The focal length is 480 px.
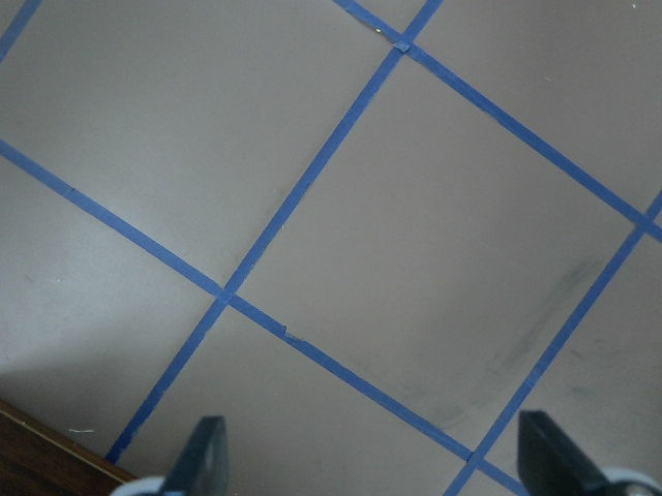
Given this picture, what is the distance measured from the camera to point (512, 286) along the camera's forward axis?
0.387 metres

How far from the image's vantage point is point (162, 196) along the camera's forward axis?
36.6 cm

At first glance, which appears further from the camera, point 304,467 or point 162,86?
point 304,467

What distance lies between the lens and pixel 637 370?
0.398m

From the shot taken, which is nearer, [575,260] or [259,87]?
[259,87]

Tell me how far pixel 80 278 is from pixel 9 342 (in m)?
0.074

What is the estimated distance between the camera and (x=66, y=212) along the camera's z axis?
1.189ft

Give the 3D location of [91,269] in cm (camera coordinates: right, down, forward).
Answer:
(-18.8, 1.9, 36.6)

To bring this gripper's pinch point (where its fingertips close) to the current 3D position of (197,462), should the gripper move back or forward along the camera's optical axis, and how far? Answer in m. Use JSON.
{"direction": "back", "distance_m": 0.043}

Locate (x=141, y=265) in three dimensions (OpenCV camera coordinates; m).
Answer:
(-0.151, 0.015, 0.368)

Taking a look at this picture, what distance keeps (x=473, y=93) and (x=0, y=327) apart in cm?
40.8

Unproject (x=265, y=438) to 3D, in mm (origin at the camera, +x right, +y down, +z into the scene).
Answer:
(-57, 155, 382)

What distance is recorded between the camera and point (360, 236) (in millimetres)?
377

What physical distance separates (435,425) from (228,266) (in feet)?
0.695

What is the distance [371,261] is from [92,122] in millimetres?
237

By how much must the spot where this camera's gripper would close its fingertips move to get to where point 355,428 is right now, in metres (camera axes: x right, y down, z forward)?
(0.004, 0.088, 0.227)

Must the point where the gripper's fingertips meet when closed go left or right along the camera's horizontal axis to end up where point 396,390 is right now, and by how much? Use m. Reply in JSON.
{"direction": "right", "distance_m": 0.037}

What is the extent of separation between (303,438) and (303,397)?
3.4 cm

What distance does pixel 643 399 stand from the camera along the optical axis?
0.400 metres

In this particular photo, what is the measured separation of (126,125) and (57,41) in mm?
79

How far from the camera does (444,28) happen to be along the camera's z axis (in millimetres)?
370

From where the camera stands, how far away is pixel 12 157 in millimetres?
358

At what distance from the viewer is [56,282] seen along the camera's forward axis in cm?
36.5

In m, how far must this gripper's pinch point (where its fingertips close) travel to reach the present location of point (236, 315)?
0.233

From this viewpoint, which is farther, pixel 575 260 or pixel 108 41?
pixel 575 260
